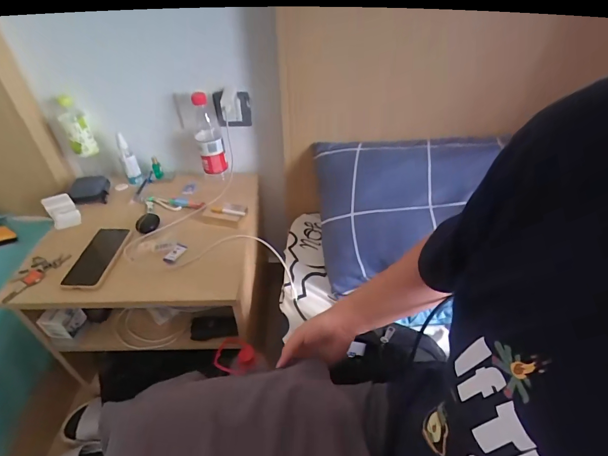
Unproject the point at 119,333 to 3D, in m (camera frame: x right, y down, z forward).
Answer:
(-0.413, 0.235, 0.791)

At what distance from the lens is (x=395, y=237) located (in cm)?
69.5

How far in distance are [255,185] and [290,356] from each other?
0.49 metres

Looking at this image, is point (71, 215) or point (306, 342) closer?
point (306, 342)

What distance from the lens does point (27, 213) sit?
1034mm

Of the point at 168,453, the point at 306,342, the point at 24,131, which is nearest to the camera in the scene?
the point at 168,453

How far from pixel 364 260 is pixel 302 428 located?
35.2cm

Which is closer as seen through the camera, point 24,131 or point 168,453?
point 168,453

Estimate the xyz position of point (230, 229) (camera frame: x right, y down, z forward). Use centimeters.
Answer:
(-16.6, 0.4, 79.4)

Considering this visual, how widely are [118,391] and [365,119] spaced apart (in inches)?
36.65

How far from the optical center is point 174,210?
840 millimetres

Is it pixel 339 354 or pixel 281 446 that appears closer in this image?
pixel 281 446

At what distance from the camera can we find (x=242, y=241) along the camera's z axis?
0.75m

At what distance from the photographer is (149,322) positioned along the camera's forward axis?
81.5cm

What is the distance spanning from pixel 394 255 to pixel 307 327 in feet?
0.85

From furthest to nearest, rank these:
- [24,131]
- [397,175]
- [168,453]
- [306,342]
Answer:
[24,131] → [397,175] → [306,342] → [168,453]

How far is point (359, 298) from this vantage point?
50.6 centimetres

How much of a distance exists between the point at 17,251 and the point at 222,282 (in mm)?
603

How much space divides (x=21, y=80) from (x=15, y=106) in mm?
59

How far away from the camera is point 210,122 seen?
84.1cm

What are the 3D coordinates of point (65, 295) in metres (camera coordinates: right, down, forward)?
(-0.441, 0.124, 0.653)

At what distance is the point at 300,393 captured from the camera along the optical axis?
16.99 inches

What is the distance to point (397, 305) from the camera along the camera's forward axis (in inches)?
19.48
